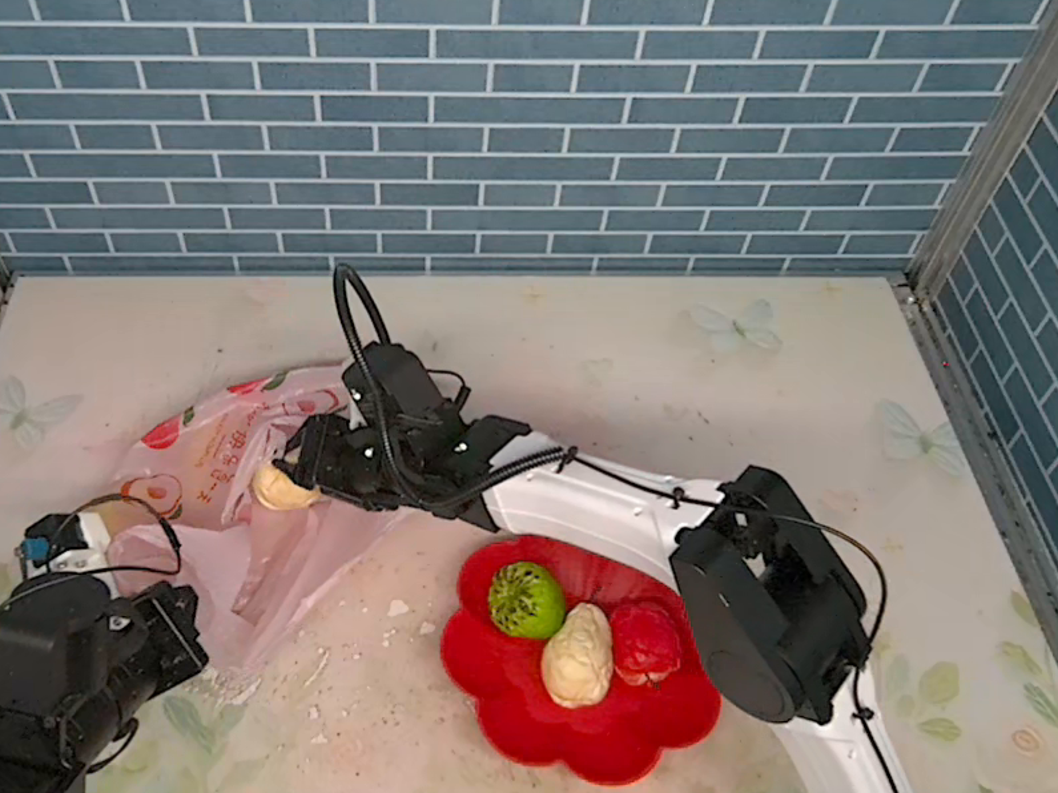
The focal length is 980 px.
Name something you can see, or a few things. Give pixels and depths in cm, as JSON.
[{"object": "green fake fruit", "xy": [527, 602], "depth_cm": 87.8}]
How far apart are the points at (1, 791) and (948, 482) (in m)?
0.96
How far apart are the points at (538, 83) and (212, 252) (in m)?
0.46
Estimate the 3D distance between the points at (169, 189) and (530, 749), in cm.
74.8
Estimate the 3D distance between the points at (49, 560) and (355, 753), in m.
0.35
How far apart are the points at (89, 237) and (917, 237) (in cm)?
104.6
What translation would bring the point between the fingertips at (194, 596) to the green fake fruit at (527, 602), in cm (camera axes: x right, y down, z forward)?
27.5, 2.8, 9.9
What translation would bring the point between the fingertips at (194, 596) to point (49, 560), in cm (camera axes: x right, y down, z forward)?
-7.2, -5.1, -11.4
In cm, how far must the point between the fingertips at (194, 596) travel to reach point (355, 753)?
21.6
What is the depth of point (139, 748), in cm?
86.9
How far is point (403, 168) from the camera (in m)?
1.14
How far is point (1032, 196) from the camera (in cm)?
107.5
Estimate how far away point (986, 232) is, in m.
1.17
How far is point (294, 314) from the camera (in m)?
1.22
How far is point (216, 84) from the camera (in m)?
1.06
